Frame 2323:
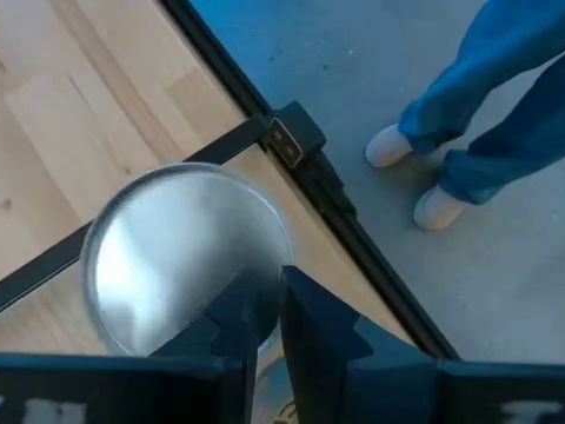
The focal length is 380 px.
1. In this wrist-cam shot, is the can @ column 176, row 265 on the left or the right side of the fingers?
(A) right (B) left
(B)
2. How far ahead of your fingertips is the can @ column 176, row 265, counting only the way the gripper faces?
1.1 centimetres
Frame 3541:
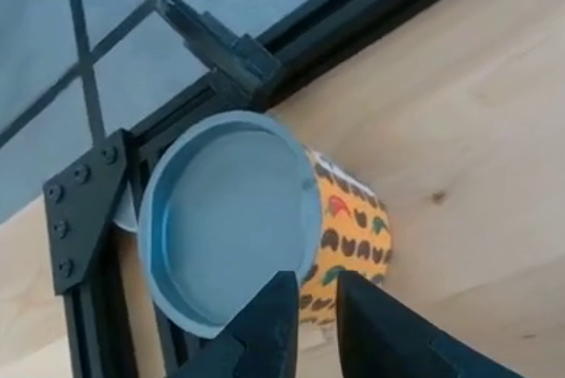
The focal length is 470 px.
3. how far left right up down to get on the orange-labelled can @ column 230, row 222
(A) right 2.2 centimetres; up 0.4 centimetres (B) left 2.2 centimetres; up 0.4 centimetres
(B)
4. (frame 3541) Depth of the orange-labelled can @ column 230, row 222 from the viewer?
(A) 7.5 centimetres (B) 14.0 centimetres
(B)
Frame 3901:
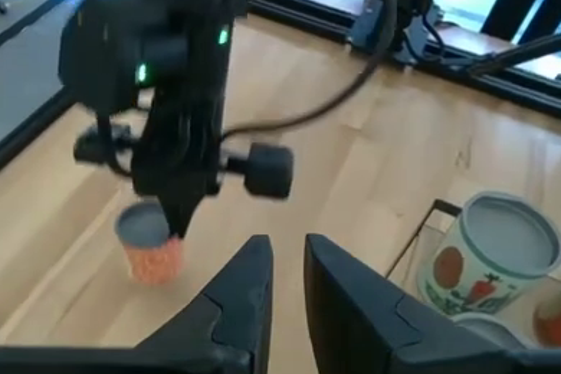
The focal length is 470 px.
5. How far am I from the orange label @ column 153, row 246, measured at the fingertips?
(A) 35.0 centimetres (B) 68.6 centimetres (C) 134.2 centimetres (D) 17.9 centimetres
(A)
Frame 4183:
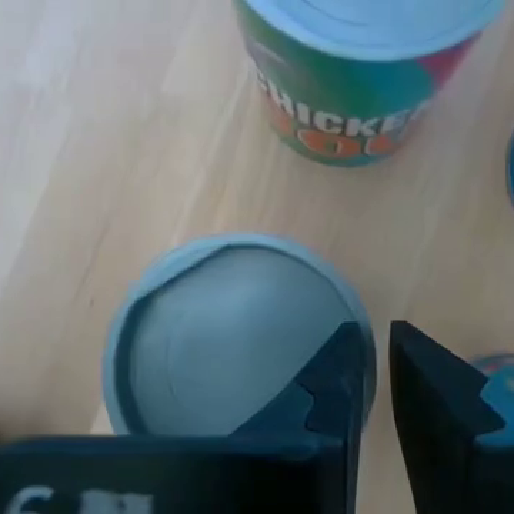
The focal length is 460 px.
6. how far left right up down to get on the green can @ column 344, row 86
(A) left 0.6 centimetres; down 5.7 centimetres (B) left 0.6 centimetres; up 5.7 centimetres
(B)
